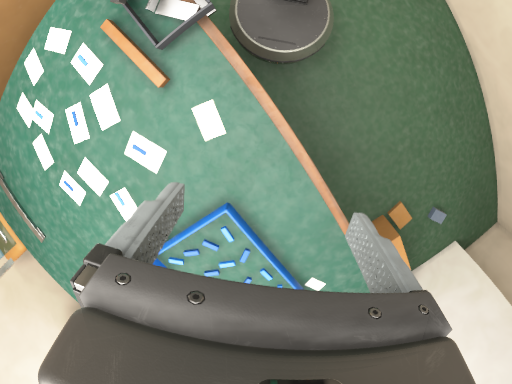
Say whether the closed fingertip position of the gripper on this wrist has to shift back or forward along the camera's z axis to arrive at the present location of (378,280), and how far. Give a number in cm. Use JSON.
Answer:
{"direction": "back", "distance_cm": 4.9}

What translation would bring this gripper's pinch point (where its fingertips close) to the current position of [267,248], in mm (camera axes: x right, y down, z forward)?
(34, 196, 717)

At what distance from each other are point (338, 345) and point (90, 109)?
92.0 cm

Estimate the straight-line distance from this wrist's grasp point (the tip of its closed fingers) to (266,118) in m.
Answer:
0.579

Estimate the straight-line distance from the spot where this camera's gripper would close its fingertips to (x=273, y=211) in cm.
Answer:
66.3

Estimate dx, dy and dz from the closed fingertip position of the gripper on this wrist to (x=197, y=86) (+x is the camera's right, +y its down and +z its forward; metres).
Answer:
(-0.181, -0.324, 0.493)

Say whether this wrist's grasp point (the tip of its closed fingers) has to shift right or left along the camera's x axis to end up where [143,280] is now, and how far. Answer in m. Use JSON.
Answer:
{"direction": "left", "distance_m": 0.039}

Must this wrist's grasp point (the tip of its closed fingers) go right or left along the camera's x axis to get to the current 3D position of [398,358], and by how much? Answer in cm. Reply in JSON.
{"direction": "right", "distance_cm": 2.7}

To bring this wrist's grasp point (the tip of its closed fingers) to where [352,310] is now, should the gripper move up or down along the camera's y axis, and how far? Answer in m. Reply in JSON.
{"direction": "down", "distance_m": 0.021}

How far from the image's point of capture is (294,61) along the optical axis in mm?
1122

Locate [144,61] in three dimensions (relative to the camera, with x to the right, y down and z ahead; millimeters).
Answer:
(-326, -382, 576)

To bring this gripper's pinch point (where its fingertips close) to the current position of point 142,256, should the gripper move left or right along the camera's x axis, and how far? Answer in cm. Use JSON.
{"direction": "left", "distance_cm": 5.6}

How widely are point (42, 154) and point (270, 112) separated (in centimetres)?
96.1

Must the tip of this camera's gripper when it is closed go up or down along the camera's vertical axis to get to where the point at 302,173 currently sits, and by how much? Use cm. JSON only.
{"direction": "up", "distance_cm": 7.2}

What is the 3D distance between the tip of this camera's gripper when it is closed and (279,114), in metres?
0.578

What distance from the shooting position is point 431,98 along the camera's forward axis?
129.9 cm

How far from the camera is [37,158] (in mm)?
738

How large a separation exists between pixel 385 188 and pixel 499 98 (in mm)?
1276

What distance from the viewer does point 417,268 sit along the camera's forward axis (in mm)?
1928

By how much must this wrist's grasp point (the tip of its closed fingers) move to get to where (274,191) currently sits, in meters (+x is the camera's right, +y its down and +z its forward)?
(0.052, -0.014, 0.628)
